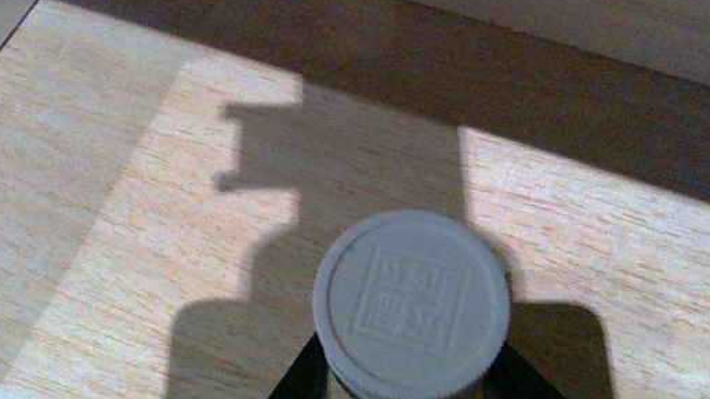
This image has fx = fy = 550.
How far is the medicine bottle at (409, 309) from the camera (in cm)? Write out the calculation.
Actual size ≈ 2.9 cm
Edges: (338, 238), (479, 379)
Size in the image = √((479 − 338)² + (379 − 238)²) = 199 px
Distance from the camera = focal length × actual size / size in the image = 550 × 2.9 / 199 = 8.0 cm
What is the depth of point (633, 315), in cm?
13.2
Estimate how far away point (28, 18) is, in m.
0.169
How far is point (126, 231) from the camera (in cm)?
14.2
